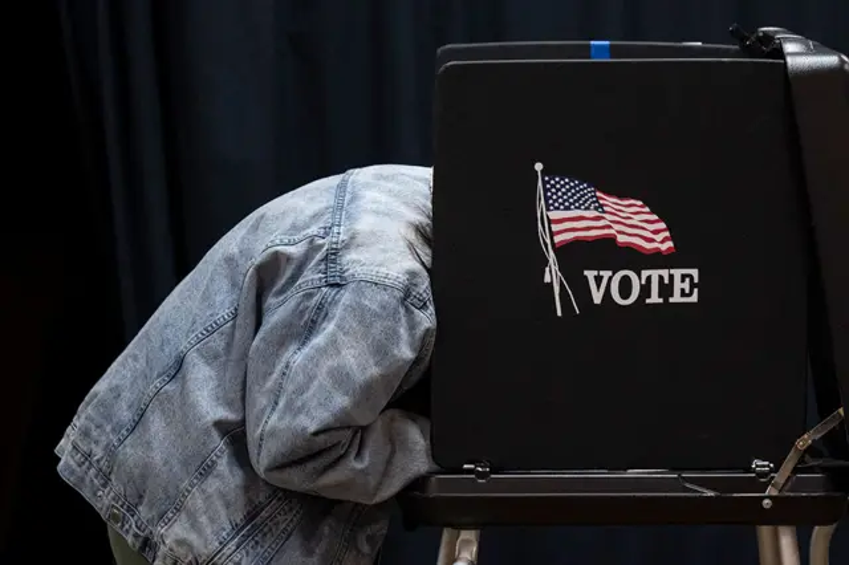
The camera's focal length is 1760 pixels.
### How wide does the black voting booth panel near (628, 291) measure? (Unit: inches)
19.6 in

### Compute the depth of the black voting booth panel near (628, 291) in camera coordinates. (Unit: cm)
232.3 cm

